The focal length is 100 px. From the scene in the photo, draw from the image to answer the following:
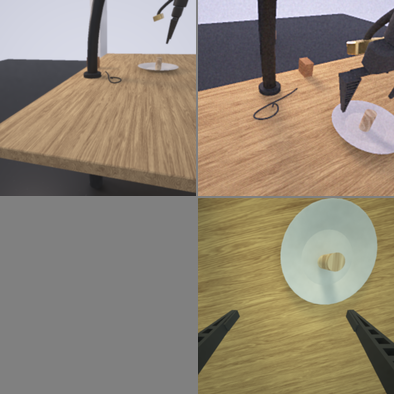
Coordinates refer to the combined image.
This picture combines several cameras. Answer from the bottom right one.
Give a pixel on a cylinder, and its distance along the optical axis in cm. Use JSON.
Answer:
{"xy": [332, 262], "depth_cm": 17.7}

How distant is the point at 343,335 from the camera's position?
12.62 inches

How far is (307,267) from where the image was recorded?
0.789ft

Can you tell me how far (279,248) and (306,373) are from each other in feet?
1.353

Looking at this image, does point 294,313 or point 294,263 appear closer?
point 294,263

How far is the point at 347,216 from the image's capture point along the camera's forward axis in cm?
20.3

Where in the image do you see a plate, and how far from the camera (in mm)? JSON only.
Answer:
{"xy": [325, 237], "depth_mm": 222}

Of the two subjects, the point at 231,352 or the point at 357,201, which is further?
the point at 231,352

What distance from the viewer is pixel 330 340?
1.063 feet

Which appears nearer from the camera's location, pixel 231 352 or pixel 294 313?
pixel 294 313

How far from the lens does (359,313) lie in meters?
0.297

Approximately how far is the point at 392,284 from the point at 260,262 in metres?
0.351

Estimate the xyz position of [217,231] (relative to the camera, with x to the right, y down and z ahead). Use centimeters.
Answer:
(-15.8, -13.2, 21.0)

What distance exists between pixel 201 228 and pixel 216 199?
62mm

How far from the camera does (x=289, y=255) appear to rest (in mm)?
219

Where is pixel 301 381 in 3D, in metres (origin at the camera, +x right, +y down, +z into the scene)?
(0.020, 0.312, 0.377)

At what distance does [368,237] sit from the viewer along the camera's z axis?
215 mm

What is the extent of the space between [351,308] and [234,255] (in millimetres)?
326

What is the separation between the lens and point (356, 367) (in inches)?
14.74
